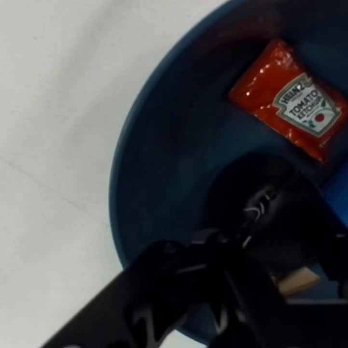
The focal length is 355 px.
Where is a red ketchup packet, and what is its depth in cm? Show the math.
Position in the image: (290, 104)
Opposite edges: (274, 130), (311, 77)
Size in the image = sqrt((311 - 274)**2 + (130 - 77)**2) = 65 px
Actual size ~ 3.1 cm
Distance = focal length * actual size / size in the image = 355 * 3.1 / 65 = 16.9 cm
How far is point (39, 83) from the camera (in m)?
0.17
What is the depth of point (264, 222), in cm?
15.9
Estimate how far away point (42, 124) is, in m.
0.18
